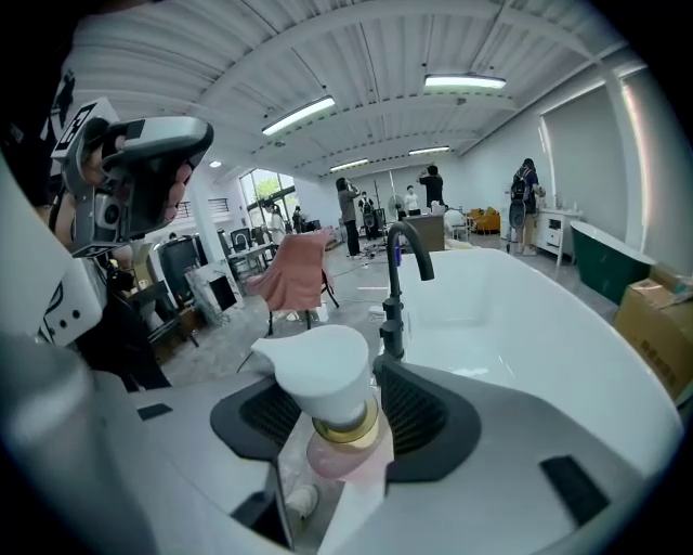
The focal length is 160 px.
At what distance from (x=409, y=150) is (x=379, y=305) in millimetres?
5268

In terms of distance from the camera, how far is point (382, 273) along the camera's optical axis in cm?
236.3

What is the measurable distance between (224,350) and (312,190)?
5472 millimetres

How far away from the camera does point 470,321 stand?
0.954 m

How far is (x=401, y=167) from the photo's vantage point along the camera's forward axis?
15.452 ft

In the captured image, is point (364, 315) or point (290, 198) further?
point (290, 198)

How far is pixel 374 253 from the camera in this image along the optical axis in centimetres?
342.9

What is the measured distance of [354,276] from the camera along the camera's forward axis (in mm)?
2520

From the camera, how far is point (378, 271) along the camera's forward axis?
2476 mm

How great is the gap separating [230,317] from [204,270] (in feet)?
2.317

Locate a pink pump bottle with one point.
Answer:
[344,447]

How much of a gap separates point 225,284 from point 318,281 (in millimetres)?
1556

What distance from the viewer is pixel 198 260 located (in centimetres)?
229.9

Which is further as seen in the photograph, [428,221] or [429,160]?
[429,160]

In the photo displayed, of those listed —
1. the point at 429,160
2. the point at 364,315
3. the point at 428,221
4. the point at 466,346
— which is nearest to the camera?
the point at 466,346

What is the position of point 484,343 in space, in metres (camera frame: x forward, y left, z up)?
(0.792, -0.872, -0.383)

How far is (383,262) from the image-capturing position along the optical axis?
2.808 m

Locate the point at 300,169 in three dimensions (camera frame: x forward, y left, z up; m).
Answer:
(4.553, 1.369, 3.560)
